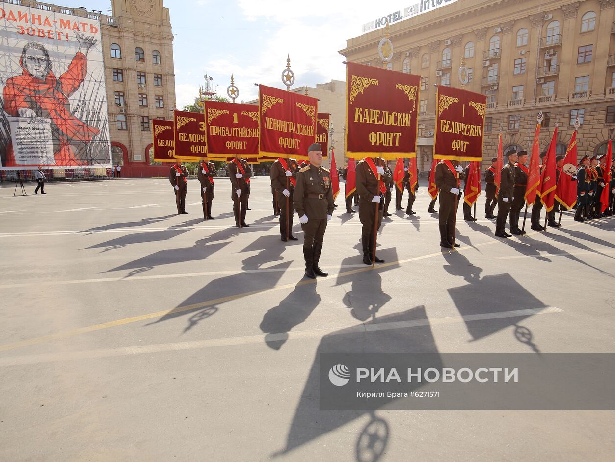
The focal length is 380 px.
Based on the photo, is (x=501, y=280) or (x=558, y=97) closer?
(x=501, y=280)

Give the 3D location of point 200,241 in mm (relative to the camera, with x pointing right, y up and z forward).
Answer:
(-2537, -250, 9171)

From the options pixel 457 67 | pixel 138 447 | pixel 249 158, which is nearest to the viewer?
pixel 138 447

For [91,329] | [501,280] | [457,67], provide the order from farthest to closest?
[457,67]
[501,280]
[91,329]

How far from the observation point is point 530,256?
300 inches

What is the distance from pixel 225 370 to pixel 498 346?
264cm

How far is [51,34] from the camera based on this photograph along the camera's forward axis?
43.6 m

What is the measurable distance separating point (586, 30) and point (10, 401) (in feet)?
159

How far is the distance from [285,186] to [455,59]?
4574 cm

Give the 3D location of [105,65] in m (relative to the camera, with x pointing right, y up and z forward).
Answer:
(-26.06, 21.36, 50.54)

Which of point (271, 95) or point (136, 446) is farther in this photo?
point (271, 95)

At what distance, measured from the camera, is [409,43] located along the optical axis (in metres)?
51.6

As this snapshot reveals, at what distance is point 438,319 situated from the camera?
14.6ft

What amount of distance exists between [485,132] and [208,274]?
4711 cm

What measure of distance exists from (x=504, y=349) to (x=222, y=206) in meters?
14.5

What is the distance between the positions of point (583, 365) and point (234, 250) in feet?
20.7

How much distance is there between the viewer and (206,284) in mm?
5876

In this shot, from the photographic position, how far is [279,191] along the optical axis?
10.1 meters

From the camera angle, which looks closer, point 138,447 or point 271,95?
point 138,447

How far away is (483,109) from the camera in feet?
30.2

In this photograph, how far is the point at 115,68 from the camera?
2015 inches

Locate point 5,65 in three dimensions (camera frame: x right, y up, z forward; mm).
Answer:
(-32182, 17679, 42046)

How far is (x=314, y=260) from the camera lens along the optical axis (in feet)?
21.0
